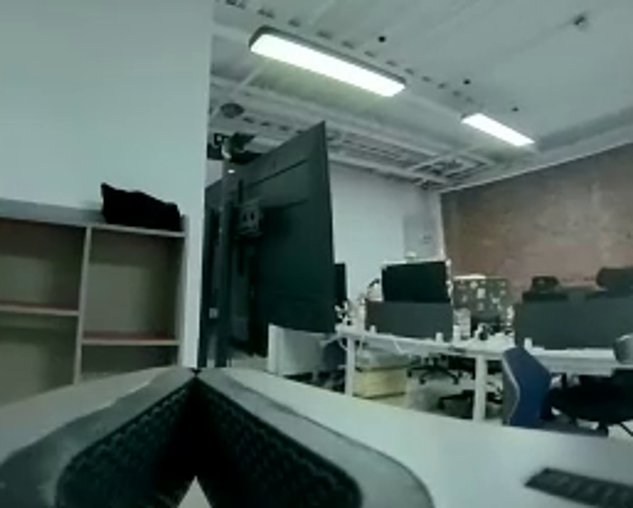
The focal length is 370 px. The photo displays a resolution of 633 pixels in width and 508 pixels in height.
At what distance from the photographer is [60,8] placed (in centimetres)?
79.5

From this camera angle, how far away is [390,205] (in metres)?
5.08

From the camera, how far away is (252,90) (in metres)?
2.89

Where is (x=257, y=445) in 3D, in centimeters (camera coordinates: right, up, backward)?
(-1.2, -4.7, -9.0)

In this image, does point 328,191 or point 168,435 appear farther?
point 328,191

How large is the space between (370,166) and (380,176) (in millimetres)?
506

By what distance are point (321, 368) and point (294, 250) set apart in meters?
3.40

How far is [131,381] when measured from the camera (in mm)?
98

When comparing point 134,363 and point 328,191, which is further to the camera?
point 328,191

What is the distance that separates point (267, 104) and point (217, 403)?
11.203 ft

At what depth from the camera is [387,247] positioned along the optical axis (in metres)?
4.96

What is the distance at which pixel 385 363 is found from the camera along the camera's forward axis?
3.27 meters

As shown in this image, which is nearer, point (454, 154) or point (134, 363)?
point (134, 363)

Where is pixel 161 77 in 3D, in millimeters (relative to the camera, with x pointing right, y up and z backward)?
(-473, 561, -1017)

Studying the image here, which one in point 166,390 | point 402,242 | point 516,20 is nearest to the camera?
point 166,390

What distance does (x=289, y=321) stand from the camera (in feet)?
4.45

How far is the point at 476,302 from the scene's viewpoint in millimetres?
2629

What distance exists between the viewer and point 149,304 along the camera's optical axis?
0.98 metres

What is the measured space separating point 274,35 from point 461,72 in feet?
6.68

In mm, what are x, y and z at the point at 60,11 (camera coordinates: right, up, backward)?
(-754, 748, -795)

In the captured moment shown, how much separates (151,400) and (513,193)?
226.77 inches

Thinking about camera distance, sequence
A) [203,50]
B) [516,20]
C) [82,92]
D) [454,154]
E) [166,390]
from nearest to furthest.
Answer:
[166,390]
[82,92]
[203,50]
[516,20]
[454,154]

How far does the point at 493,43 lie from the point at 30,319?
3386 millimetres
